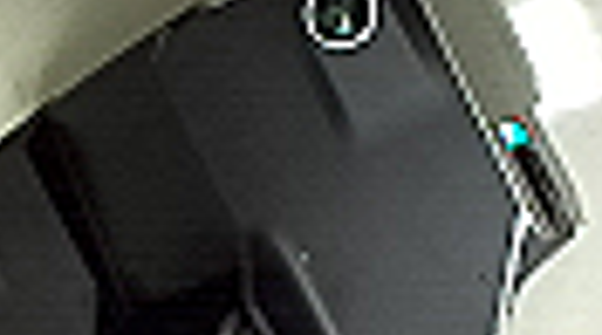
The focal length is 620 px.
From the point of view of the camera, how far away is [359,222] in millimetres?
510

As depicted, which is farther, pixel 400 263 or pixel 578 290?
pixel 578 290

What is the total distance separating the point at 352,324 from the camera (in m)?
0.536

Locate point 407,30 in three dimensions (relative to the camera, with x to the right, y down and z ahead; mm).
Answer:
(75, -99, 457)

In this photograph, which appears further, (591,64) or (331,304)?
(591,64)

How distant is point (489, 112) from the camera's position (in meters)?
0.471

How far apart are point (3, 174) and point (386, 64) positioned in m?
0.432

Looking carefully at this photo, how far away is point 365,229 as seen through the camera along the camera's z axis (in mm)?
511

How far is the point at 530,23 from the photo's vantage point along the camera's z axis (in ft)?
2.298

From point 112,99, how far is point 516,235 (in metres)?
0.396

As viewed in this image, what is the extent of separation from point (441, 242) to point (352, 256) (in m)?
0.073

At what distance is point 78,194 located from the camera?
654 mm

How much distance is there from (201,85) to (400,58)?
0.552 feet

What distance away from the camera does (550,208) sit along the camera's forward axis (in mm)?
508

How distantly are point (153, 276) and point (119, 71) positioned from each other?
0.218m

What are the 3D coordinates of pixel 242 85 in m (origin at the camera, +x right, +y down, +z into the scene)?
(-0.049, -0.068, 0.511)

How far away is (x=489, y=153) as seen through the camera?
465 millimetres

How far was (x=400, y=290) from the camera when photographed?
0.514 m

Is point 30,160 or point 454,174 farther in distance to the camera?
point 30,160

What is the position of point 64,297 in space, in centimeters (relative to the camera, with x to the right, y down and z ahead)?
(-26.1, 14.5, 66.1)

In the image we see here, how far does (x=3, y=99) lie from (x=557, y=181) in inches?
31.79
